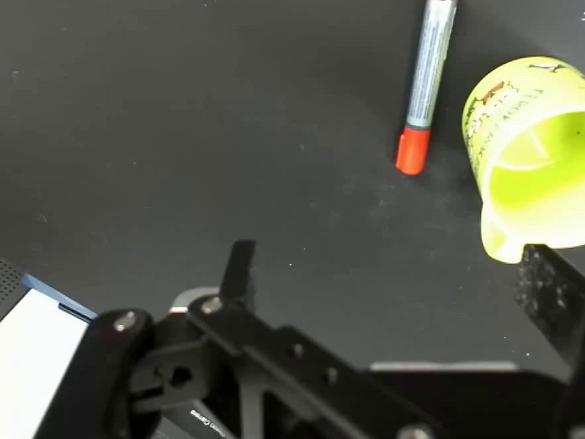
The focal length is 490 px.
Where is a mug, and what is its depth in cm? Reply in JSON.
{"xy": [564, 151], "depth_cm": 33.2}
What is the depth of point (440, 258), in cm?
41.0
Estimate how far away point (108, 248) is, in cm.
46.2
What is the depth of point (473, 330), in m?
0.447
